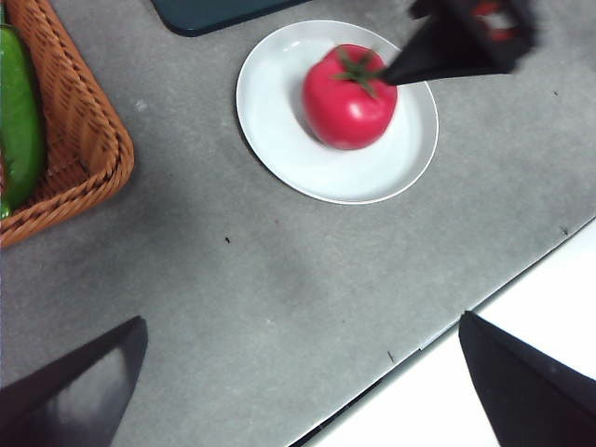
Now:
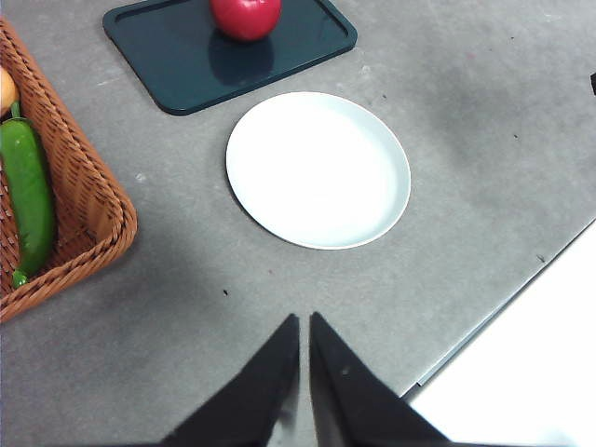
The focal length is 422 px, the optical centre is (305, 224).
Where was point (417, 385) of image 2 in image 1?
[419, 350]
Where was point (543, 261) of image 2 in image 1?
[566, 233]
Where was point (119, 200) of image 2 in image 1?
[115, 131]
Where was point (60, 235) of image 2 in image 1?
[50, 163]
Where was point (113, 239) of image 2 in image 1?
[106, 175]
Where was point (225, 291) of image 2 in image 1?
[227, 239]
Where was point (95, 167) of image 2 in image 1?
[89, 89]
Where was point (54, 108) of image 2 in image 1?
[43, 16]
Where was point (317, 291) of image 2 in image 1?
[324, 247]
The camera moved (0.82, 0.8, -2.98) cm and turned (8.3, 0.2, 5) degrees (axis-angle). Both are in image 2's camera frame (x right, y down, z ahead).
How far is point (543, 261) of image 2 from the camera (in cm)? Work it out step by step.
In image 1: (566, 233)
Lens distortion: small
Without the rotation = (566, 233) rotated by (-8.3, -0.2, -5) degrees = (569, 272)
Shift in x = 569 - 543 = 26 px
Pixels from centre = 569 - 305 = 264 px
Depth = (focal length * move right - pixels from centre * move ahead) / shift = (422 * 0.82 - 264 * (-2.98)) / 26 = (346.04 - (-786.72)) / 26 = 1132.76 / 26 = 43.6 cm
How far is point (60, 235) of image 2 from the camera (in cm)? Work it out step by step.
In image 1: (50, 163)
Lens distortion: small
Without the rotation = (50, 163) rotated by (-8.3, -0.2, -5) degrees = (48, 247)
Shift in x = 48 - 60 = -12 px
Pixels from centre = 48 - 305 = -257 px
Depth = (focal length * move right - pixels from centre * move ahead) / shift = (422 * 0.82 - (-257) * (-2.98)) / (-12) = (346.04 - 765.86) / (-12) = -419.82 / (-12) = 35.0 cm
